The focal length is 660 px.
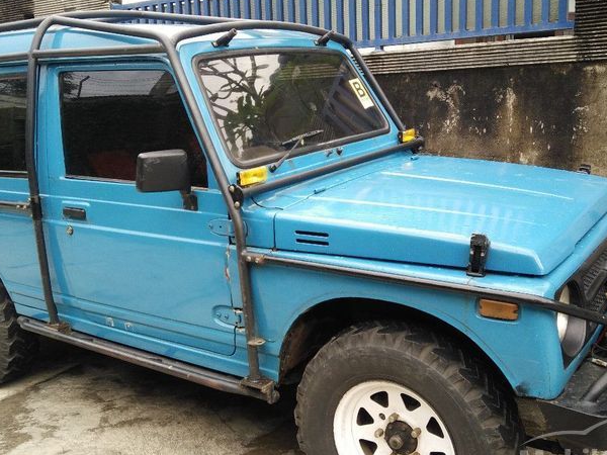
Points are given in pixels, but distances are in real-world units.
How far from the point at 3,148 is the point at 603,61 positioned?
4.14 meters

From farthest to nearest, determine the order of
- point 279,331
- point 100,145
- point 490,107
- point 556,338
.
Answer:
point 490,107 > point 100,145 > point 279,331 > point 556,338

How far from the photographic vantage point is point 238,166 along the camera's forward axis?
295 centimetres

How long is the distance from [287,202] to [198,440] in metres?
1.55

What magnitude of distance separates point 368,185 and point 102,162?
54.8 inches

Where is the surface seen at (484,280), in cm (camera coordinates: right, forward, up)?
(64, 235, -19)

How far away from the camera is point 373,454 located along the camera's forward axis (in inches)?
110

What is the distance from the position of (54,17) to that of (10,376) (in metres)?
2.40

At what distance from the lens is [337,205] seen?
288 cm

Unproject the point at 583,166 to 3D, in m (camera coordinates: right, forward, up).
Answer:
(1.57, 3.71, 0.34)

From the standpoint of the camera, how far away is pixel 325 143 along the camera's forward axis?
137 inches

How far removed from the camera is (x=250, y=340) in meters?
2.93

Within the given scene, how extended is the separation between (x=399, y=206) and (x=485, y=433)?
3.17ft

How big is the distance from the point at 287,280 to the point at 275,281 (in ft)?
0.21

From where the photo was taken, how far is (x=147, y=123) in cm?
325

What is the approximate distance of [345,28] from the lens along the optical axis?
20.5ft

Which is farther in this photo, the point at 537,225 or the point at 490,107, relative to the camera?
the point at 490,107

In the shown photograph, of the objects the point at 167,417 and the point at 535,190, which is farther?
the point at 167,417

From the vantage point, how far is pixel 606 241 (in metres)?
2.86

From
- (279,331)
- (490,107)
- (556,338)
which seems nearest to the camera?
(556,338)

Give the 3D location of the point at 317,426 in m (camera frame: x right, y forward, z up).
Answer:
(0.06, 2.80, -0.85)

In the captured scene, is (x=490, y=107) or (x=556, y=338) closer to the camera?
(x=556, y=338)

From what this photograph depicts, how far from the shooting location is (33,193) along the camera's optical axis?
362 centimetres
